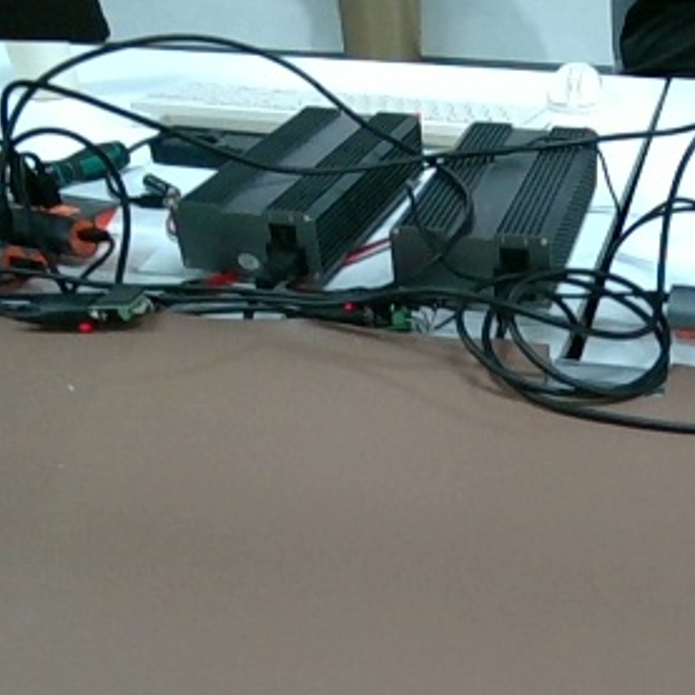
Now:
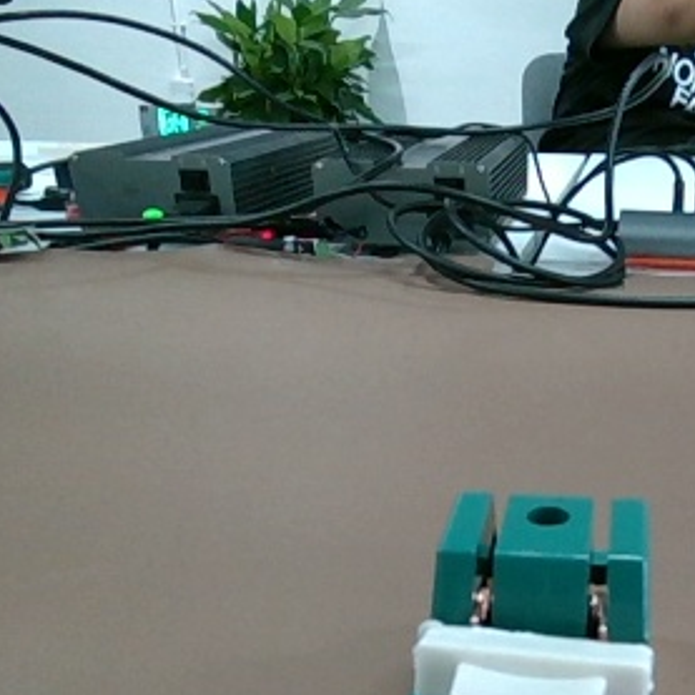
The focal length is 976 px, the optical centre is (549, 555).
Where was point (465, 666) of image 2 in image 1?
out of view
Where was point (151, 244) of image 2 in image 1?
[247, 313]
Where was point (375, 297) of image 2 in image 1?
[442, 407]
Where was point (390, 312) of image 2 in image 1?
[454, 435]
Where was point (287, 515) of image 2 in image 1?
out of view
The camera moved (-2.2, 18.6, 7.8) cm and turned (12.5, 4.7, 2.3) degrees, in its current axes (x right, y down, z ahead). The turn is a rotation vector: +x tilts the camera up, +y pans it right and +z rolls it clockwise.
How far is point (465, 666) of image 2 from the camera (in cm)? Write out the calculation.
Match in image 1: out of view, so can't triangulate
Depth by eye: about 15.4 cm
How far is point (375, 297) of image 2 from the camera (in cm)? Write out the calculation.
Match in image 1: (442, 407)
Lens distortion: small
Corrected for the turn = (442, 407) rotated by (-12.5, -4.7, -2.3) degrees = (359, 627)
Disparity in y = 627 - 297 = 330 px
Pixels from centre = 627 - 555 = 72 px
Depth = (focal length * move down - pixels from centre * move ahead) / disparity = (976 * 18.6 - 72 * 7.8) / 330 = (18153.6 - 561.6) / 330 = 17592 / 330 = 53.3 cm
